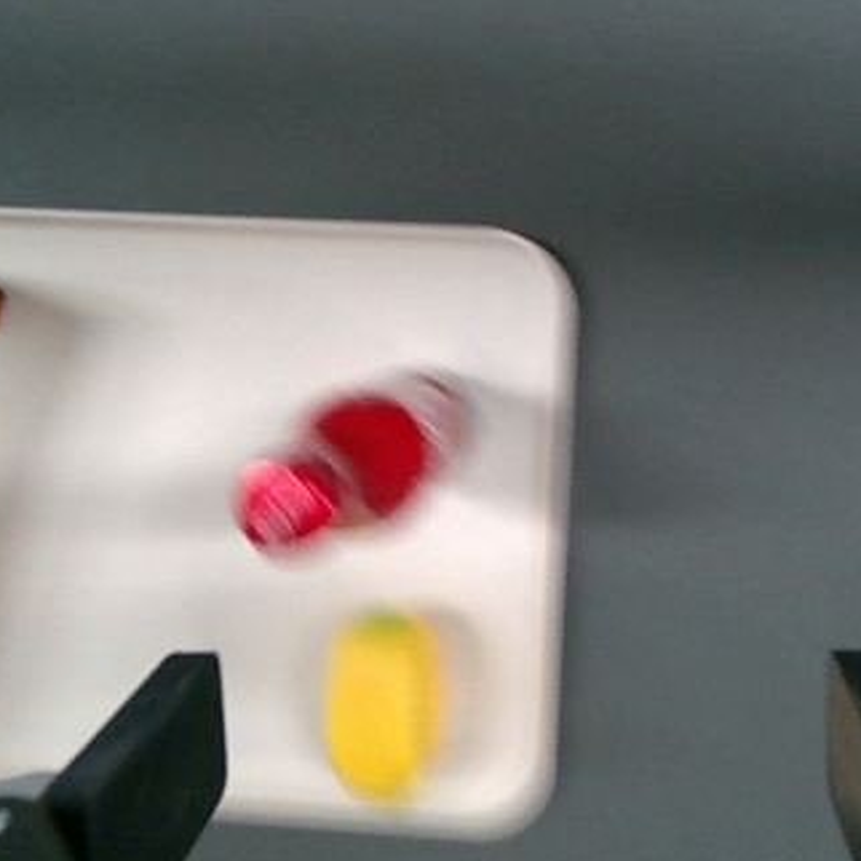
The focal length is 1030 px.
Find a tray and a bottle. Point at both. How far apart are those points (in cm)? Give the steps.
Tray: pixel (167, 343), depth: about 47.1 cm
Bottle: pixel (362, 455), depth: about 37.6 cm
Offset across the image: about 11.6 cm
Depth offset = 47.1 - 37.6 = 9.5 cm
Straight-line distance = sqrt(offset across the image^2 + depth offset^2) = sqrt(11.6^2 + 9.5^2) = 15.0 cm
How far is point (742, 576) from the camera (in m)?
0.462
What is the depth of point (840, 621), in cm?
46.0
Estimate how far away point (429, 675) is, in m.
0.432
